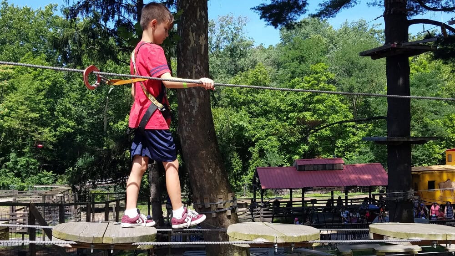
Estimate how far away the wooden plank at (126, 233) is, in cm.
302.1
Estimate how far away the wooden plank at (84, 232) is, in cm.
305.1
